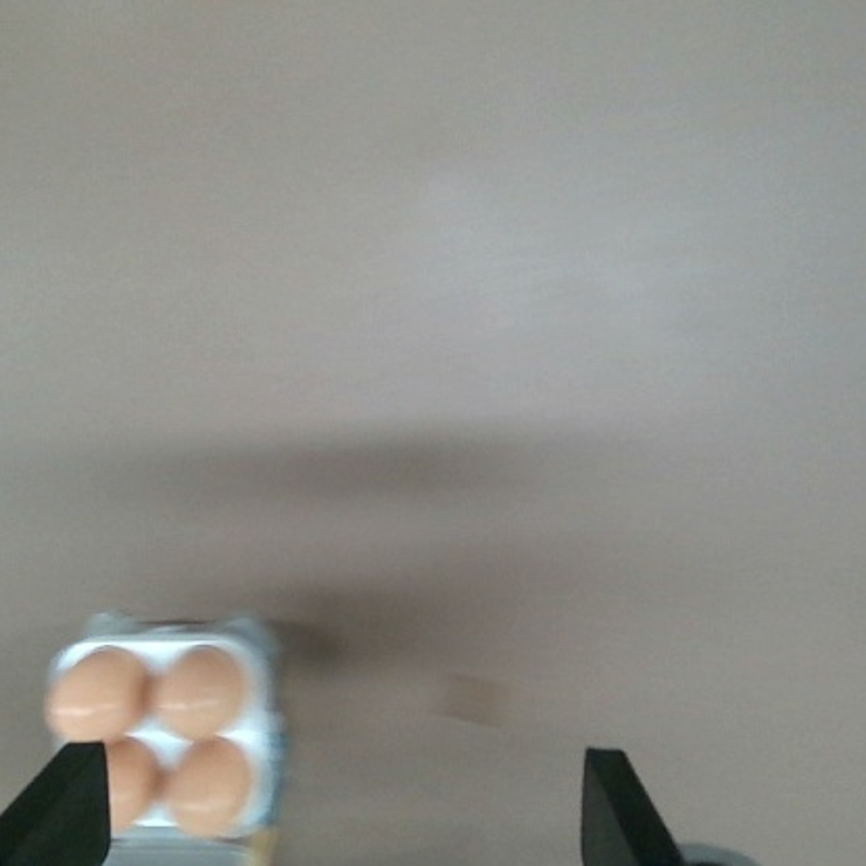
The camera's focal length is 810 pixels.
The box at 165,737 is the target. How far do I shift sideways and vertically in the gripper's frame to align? left 10.3 centimeters, down 9.5 centimeters
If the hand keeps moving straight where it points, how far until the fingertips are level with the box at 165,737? 21.8 centimeters
